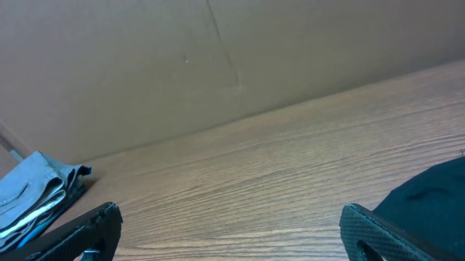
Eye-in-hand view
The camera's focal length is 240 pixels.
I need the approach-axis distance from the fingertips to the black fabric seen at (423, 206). 4.8 in
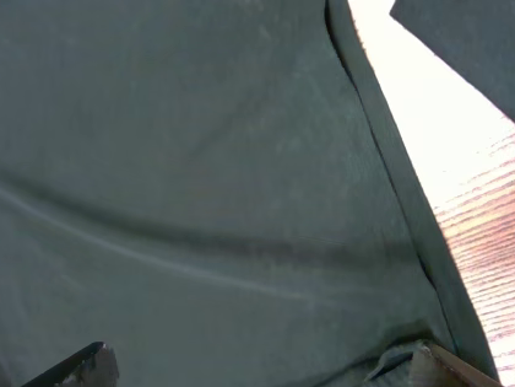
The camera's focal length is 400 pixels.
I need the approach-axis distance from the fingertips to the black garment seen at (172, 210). 7.3 in
